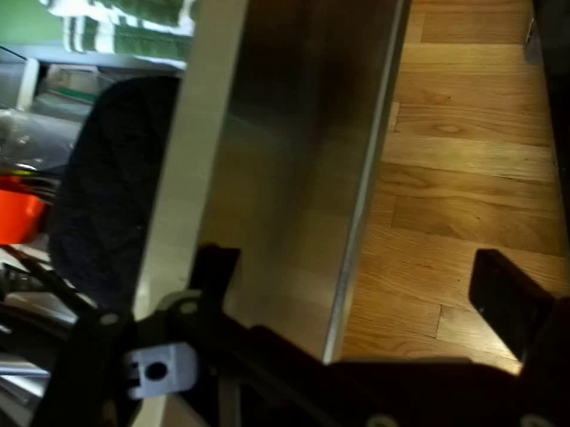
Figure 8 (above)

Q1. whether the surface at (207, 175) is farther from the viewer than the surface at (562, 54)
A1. nope

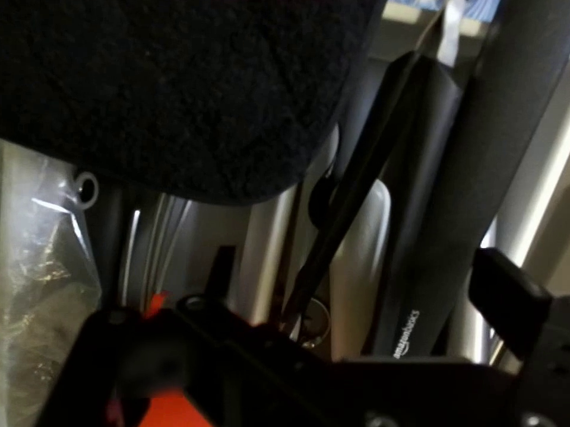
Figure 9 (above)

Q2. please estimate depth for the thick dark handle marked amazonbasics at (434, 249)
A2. 17.4 cm

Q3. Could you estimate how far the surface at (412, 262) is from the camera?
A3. 17.9 cm

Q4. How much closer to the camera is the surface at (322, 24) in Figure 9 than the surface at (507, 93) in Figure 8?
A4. 67.8 cm

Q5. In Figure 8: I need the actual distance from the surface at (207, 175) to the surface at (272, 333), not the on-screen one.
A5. 5.4 cm

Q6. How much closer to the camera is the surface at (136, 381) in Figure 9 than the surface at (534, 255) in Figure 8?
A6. 65.8 cm

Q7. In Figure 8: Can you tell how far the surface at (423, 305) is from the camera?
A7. 81.5 cm

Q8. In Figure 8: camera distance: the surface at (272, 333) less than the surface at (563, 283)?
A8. yep

